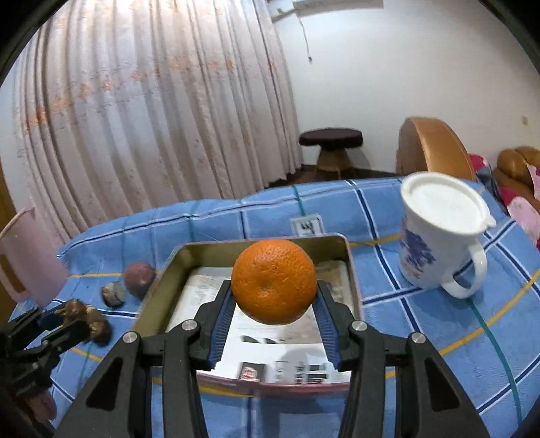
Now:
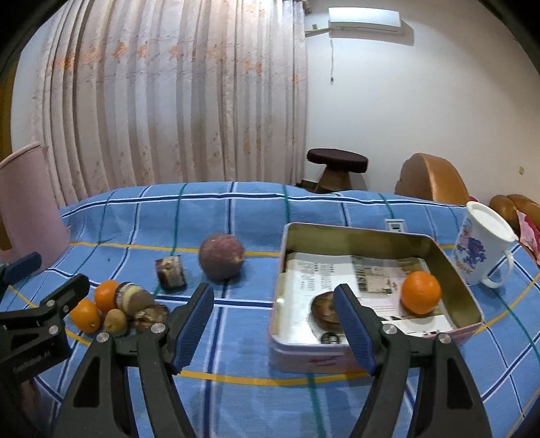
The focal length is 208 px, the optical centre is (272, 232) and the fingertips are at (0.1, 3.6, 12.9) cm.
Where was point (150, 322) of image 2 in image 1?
[94, 331]
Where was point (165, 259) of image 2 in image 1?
[106, 286]
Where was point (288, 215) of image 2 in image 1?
[192, 233]
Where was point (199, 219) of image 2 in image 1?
[135, 247]
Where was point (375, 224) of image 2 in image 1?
[277, 228]
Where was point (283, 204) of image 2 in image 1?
[187, 224]
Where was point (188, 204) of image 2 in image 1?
[128, 235]
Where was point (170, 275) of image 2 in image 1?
[108, 297]
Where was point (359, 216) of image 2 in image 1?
[260, 222]
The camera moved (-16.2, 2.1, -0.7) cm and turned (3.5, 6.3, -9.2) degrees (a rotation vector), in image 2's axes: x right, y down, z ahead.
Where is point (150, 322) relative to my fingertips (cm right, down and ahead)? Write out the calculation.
Same point in image 1: (94, 331)
Lens distortion: too large to triangulate
Depth by eye ~ 14.3 cm
Right of the camera ~ -10.5 cm
Down from the camera ~ 7.8 cm
From the fingertips = (right, down, depth) - fingertips = (-10.5, 7.8, 14.3) - (0.1, 3.6, 12.9) = (-10.6, 4.2, 1.4) cm
Is that point where the fingertips would close? no
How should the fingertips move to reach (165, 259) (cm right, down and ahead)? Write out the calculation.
Same point in image 1: (106, 286)
Lens distortion: too large to triangulate
Depth by eye ~ 19.8 cm
Right of the camera ~ -11.3 cm
Down from the camera ~ 2.9 cm
From the fingertips = (right, down, depth) - fingertips = (-11.3, 2.9, 19.8) - (0.1, 3.6, 12.9) = (-11.4, -0.7, 6.9) cm
Is that point where the fingertips would close? no
